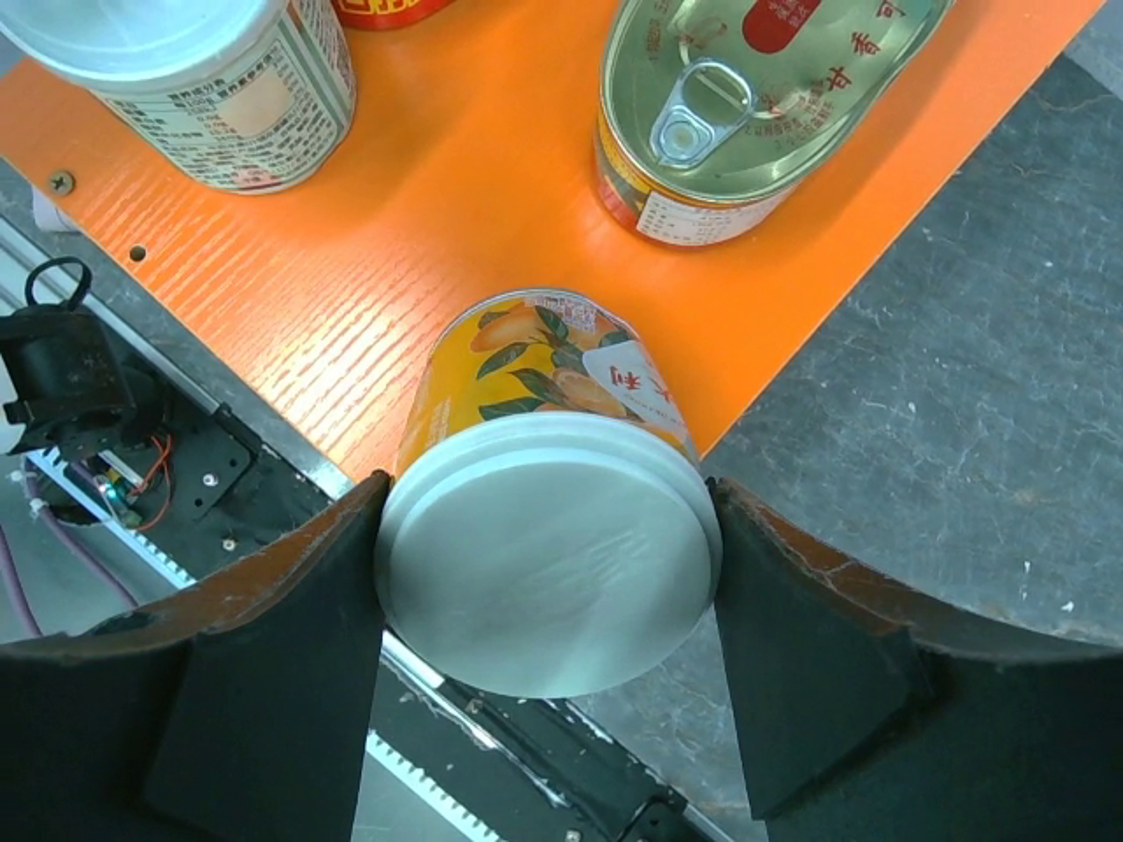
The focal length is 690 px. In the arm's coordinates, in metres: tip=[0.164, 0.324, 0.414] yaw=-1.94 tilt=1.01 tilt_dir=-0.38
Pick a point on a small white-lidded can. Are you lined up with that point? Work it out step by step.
Small white-lidded can: pixel (239, 88)
Going straight down, the gripper lands at: (552, 500)
Gap right in the picture ≈ -0.073 m
Gap up in the picture ≈ 0.094 m
Picture right, in the arm's axes = (cos(yaw), sin(yaw)) = (cos(-1.94), sin(-1.94)) = (-0.361, -0.933)
Picture up, in the arm's axes = (-sin(yaw), cos(yaw)) = (0.933, -0.361)
Move = gap right × picture right + gap up × picture up = -0.073 × (-0.361, -0.933) + 0.094 × (0.933, -0.361) = (0.114, 0.034) m
Target = tip + move = (0.164, 0.324) + (0.114, 0.034) = (0.278, 0.358) m
Length of the move = √(0.114² + 0.034²) = 0.119 m
Lined up (within 0.02 m)? 0.119 ≥ 0.02, so no
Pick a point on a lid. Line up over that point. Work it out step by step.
Lid: pixel (548, 556)
Going straight down, the gripper lands at: (552, 500)
Gap right in the picture ≈ -0.001 m
Gap up in the picture ≈ -0.010 m
Picture right, in the arm's axes = (cos(yaw), sin(yaw)) = (cos(-1.94), sin(-1.94)) = (-0.361, -0.933)
Picture up, in the arm's axes = (-sin(yaw), cos(yaw)) = (0.933, -0.361)
Move = gap right × picture right + gap up × picture up = -0.001 × (-0.361, -0.933) + (-0.010) × (0.933, -0.361) = (-0.009, 0.005) m
Target = tip + move = (0.164, 0.324) + (-0.009, 0.005) = (0.155, 0.329) m
Length of the move = √((-0.009)² + 0.005²) = 0.010 m
Lined up already (within 0.02 m)? 0.010 < 0.02, so yes
